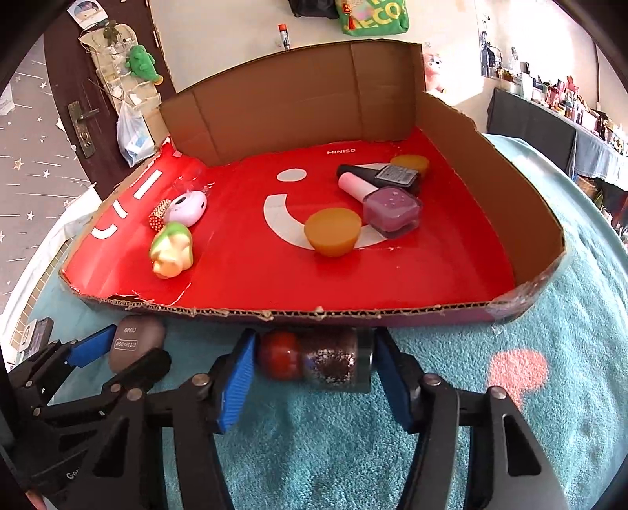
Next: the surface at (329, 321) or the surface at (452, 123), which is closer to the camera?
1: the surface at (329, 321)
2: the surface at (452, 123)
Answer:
1
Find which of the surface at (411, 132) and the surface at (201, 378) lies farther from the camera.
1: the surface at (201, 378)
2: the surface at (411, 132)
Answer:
2
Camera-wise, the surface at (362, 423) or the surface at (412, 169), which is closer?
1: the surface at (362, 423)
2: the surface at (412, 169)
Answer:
1
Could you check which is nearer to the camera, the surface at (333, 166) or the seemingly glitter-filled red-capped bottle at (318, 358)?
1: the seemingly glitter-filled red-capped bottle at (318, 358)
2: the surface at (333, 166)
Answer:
1
